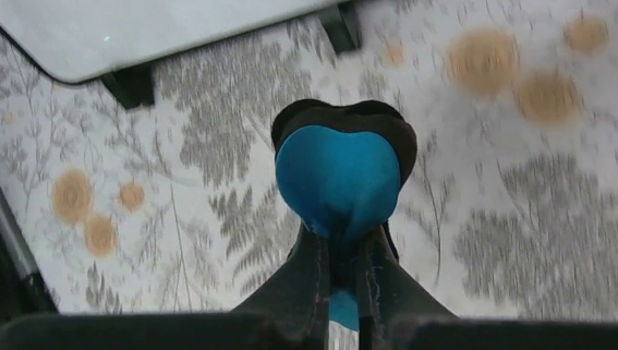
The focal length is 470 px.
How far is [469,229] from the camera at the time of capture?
9.94 inches

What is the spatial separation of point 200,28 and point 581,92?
0.220 m

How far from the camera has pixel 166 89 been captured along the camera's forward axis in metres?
0.340

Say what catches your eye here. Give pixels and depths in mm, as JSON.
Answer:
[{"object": "blue-faced eraser", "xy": [339, 178], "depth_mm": 113}]

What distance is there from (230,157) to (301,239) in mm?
204

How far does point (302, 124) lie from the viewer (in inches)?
4.63

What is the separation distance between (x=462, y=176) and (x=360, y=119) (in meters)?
0.155

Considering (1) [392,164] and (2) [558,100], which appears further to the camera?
(2) [558,100]

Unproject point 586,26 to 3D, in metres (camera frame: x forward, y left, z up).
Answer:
(0.237, -0.147, 0.079)

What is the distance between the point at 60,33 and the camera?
1.016 feet

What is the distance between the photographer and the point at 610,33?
0.762 ft

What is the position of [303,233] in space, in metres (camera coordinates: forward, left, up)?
(0.123, 0.001, -0.015)

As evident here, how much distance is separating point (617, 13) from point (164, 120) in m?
0.286

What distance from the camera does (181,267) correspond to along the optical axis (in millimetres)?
323

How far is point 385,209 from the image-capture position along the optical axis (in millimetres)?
114

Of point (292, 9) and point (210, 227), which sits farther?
point (210, 227)

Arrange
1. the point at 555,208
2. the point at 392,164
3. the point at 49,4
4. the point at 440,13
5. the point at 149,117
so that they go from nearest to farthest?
the point at 392,164, the point at 555,208, the point at 440,13, the point at 49,4, the point at 149,117

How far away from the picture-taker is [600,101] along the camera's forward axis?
0.232 m
